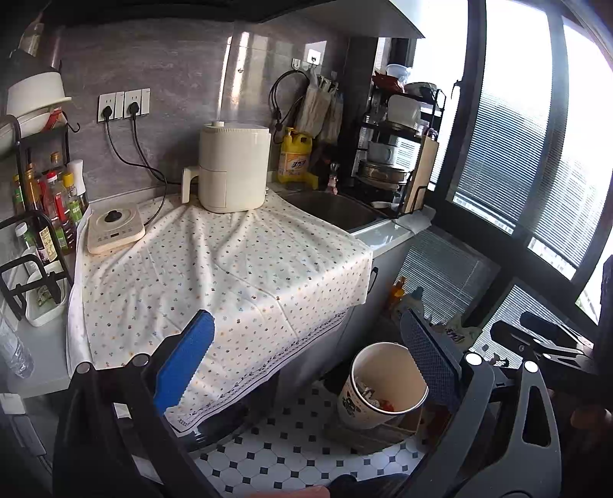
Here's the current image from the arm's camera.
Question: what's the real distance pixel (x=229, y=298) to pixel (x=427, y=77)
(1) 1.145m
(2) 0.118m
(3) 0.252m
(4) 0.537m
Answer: (1)

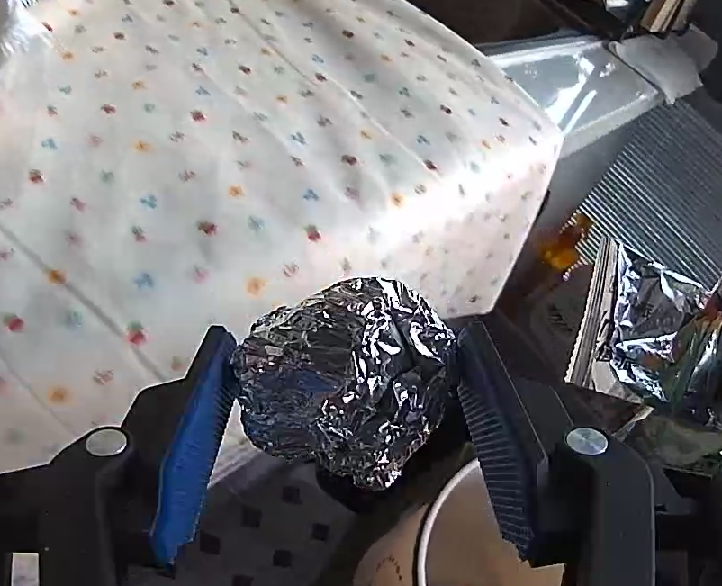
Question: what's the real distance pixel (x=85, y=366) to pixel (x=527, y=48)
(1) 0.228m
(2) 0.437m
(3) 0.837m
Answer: (2)

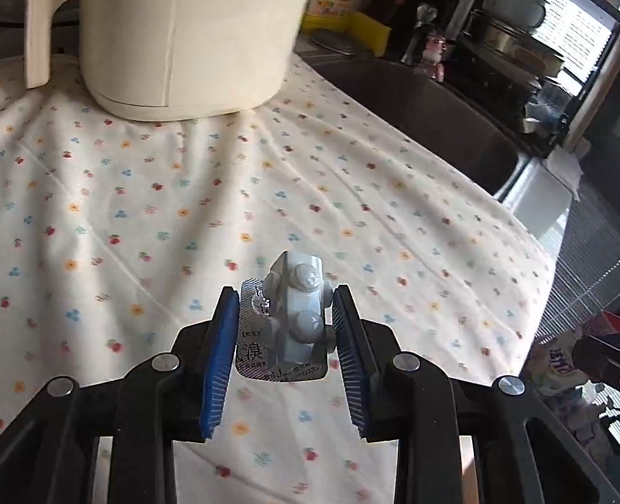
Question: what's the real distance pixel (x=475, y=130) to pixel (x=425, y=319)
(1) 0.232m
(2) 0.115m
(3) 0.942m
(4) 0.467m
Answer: (4)

